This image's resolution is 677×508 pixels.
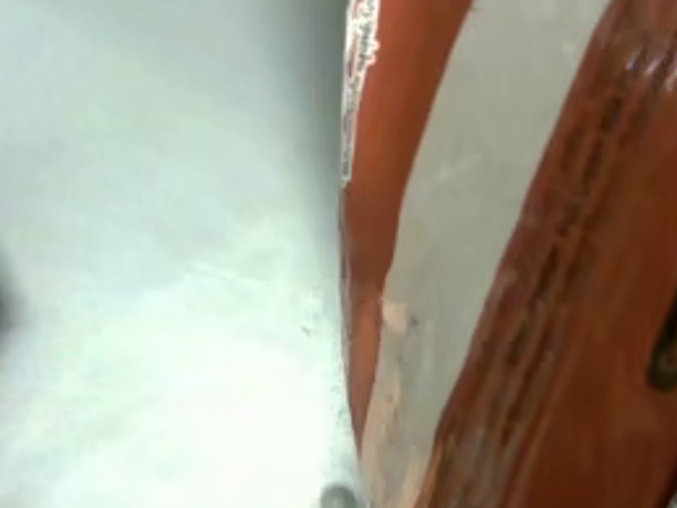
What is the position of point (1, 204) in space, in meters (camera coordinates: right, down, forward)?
(-0.062, -0.009, 0.167)

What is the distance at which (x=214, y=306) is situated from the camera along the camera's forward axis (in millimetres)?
163

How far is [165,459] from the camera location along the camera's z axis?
16.9cm

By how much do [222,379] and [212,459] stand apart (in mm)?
16

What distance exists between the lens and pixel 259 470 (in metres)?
0.167

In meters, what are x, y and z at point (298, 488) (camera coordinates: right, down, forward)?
(-0.007, 0.046, 0.167)

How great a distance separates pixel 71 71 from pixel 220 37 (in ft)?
0.094

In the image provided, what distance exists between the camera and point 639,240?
0.194 ft

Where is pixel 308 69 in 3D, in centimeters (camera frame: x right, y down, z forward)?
(-0.5, -3.4, 15.7)

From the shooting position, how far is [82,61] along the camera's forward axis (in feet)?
0.534

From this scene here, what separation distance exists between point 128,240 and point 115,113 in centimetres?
2.4

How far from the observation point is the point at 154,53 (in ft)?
0.528

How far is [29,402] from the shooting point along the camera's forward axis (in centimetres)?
17.0

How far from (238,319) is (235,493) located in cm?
3.5

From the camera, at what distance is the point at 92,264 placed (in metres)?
0.166

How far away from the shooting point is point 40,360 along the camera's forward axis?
16.9cm
